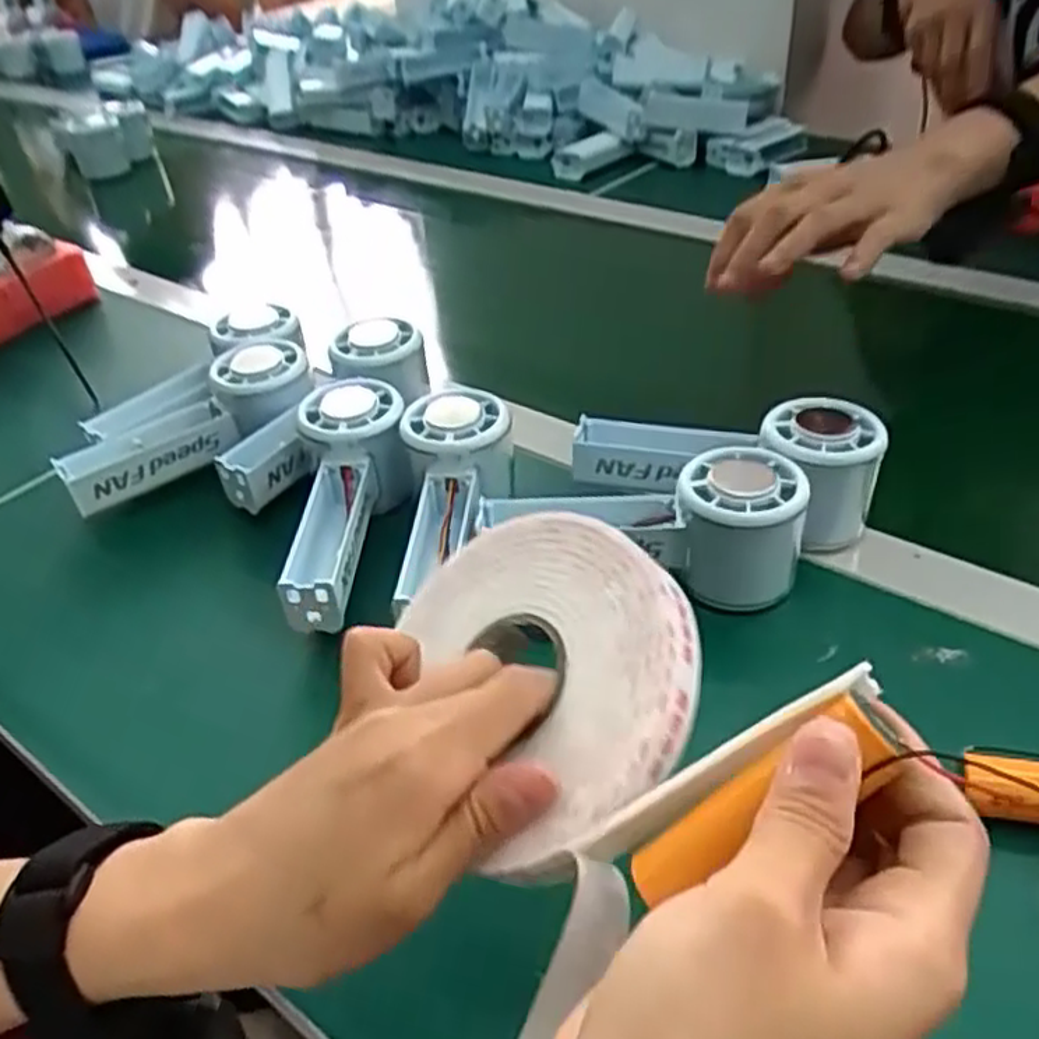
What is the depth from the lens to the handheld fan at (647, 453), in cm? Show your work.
Edges: (580, 417), (872, 502)
True span across the view ≈ 15.6 cm
Span in the image = √((872 − 580)² + (502 − 417)²) = 304 px
Focal length ≈ 900 px
Depth = focal length × true span ÷ span in the image = 900 × 15.6 ÷ 304 = 46.2 cm
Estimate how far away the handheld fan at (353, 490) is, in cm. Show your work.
Edges: (363, 377), (333, 634)
True span across the view ≈ 13.4 cm
Span in the image = √((363 − 333)² + (634 − 377)²) = 259 px
Depth = focal length × true span ÷ span in the image = 900 × 13.4 ÷ 259 = 46.6 cm
